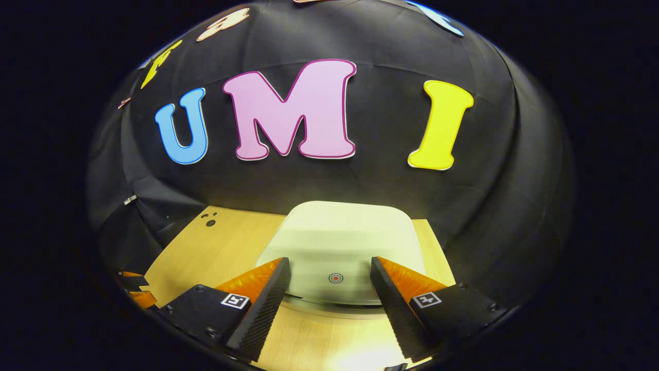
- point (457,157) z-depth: 36.7 centimetres
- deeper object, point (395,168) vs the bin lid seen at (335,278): Point (395,168)
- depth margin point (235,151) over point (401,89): 14.2 centimetres
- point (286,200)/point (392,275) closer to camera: Point (392,275)
